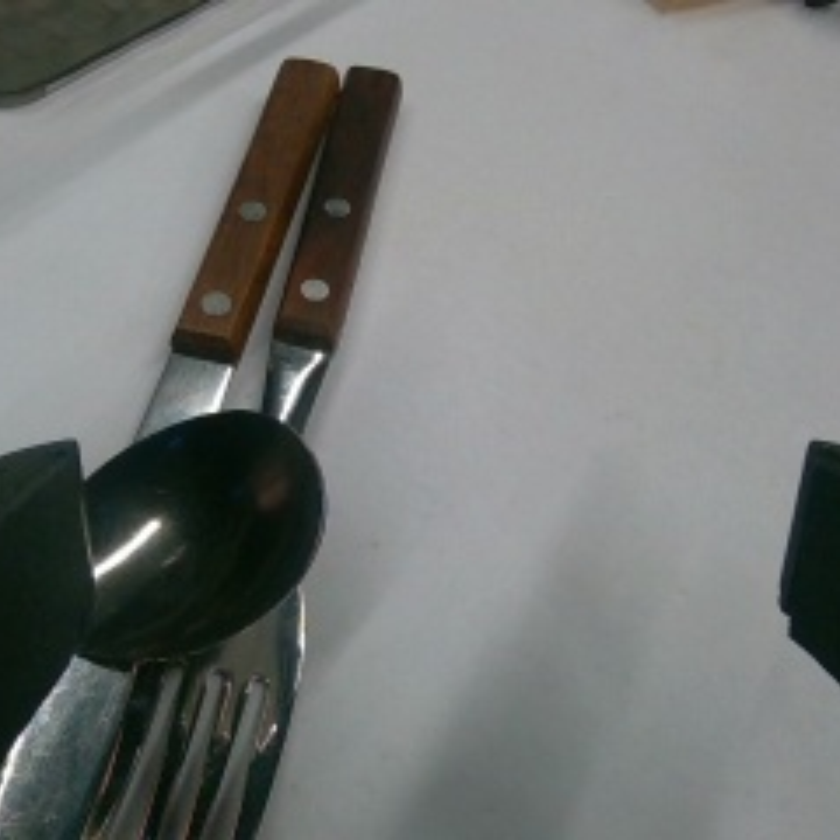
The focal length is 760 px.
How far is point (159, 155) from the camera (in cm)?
19.0
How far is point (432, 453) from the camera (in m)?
0.15
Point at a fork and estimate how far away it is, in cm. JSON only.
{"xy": [211, 705], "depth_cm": 11.0}
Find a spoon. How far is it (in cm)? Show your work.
Position in the image: (204, 498)
Endpoints: (203, 418), (203, 645)
Size in the image = 645 - 418 = 227 px
Actual size ≈ 3.4 cm
Depth = focal length · actual size / size in the image = 760 · 3.4 / 227 = 11.4 cm
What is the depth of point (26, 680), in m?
0.07
